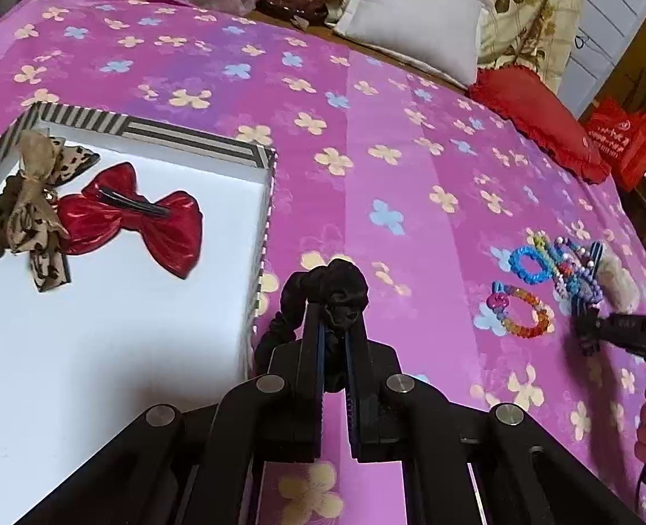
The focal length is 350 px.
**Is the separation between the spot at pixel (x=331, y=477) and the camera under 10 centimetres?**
No

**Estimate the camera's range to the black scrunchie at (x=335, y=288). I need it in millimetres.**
119 millimetres

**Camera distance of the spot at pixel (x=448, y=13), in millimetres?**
731 millimetres

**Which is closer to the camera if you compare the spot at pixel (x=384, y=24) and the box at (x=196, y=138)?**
The box at (x=196, y=138)

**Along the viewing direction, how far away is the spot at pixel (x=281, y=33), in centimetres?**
52.7 centimetres

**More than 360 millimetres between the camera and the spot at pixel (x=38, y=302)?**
No

